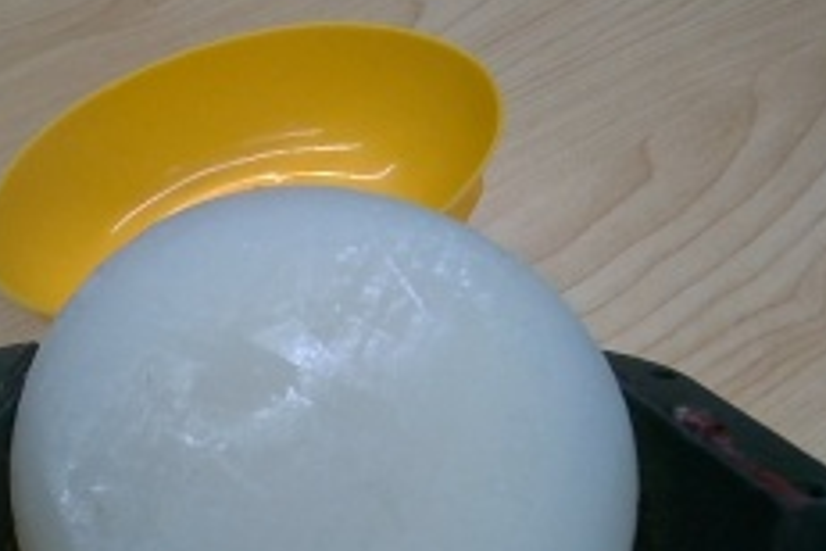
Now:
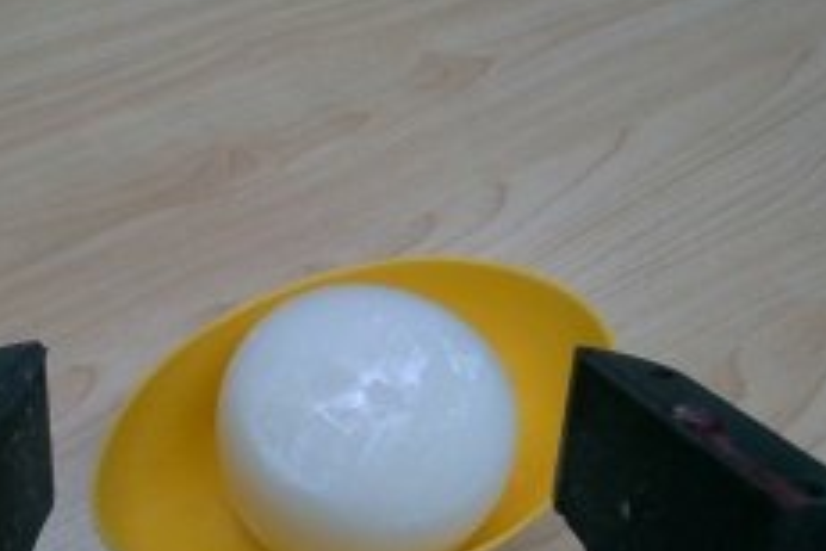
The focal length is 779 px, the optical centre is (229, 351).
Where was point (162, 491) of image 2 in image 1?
[59, 254]
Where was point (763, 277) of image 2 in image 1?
[676, 71]
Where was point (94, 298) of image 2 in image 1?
[9, 123]
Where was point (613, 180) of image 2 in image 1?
out of view
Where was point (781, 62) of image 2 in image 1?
out of view
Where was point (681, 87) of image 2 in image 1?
out of view
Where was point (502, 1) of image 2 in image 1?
out of view
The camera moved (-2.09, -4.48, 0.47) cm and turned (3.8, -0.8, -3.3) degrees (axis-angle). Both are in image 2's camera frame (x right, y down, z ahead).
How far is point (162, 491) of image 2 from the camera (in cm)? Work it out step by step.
Match in image 1: (59, 254)
Lens distortion: small
With the camera's turn undone = (59, 254) rotated by (-3.8, 0.8, 3.3) degrees = (76, 297)
Parallax in y = 297 − 491 = -194 px
Pixels from centre = 297 − 351 = -54 px
Depth = (focal length × move down − pixels from centre × move ahead) / parallax = (779 × (-4.48) − (-54) × 0.47) / (-194) = (-3489.92 − (-25.38)) / (-194) = -3464.54 / (-194) = 17.9 cm
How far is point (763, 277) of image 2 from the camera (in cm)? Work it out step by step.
Match in image 1: (676, 71)
Lens distortion: small
With the camera's turn undone = (676, 71) rotated by (-3.8, 0.8, 3.3) degrees = (695, 152)
Parallax in y = 152 − 277 = -125 px
Pixels from centre = 152 − 351 = -199 px
Depth = (focal length × move down − pixels from centre × move ahead) / parallax = (779 × (-4.48) − (-199) × 0.47) / (-125) = (-3489.92 − (-93.53)) / (-125) = -3396.39 / (-125) = 27.2 cm
